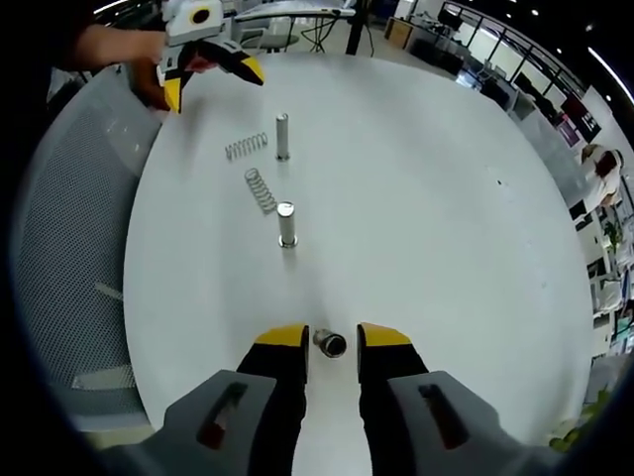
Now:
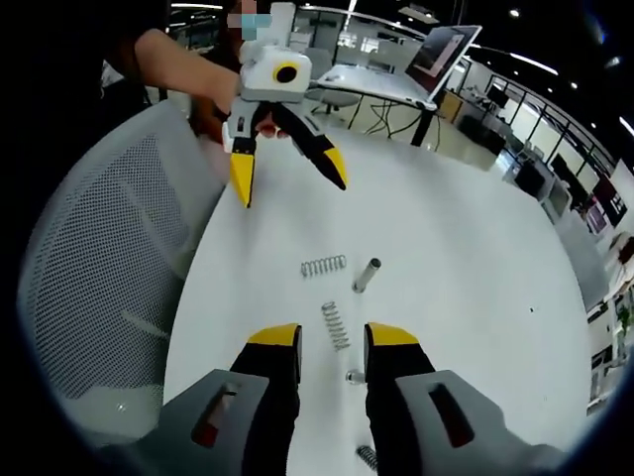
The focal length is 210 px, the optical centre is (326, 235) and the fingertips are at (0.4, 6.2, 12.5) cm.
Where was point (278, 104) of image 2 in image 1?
[200, 41]
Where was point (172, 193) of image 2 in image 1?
[113, 148]
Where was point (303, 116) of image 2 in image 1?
[222, 43]
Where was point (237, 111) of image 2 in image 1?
[166, 55]
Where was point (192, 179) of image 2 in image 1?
[132, 124]
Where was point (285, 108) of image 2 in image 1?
[207, 42]
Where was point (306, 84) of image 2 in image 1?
[220, 19]
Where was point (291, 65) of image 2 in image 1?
[203, 8]
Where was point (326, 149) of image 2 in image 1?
[243, 59]
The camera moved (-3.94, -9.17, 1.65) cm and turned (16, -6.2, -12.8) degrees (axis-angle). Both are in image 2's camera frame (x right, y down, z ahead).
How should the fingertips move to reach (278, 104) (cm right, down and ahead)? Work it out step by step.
Match in image 1: (200, 41)
Lens distortion: too large to triangulate
Depth ≈ 20.7 cm
Right of the camera ≈ -5.6 cm
Down from the camera ≈ -15.2 cm
Offset = (right, down, depth) − fingertips = (-5.6, -15.2, 20.7) − (0.4, 6.2, 12.5) = (-6.0, -21.4, 8.2) cm
Between the fingers? no
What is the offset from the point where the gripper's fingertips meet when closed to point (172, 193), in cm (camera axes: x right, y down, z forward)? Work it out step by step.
Match in image 1: (113, 148)
Lens distortion: too large to triangulate
Depth ≈ 21.0 cm
Right of the camera ≈ -19.4 cm
Down from the camera ≈ -5.2 cm
Offset = (right, down, depth) − fingertips = (-19.4, -5.2, 21.0) − (0.4, 6.2, 12.5) = (-19.8, -11.4, 8.5) cm
Between the fingers? no
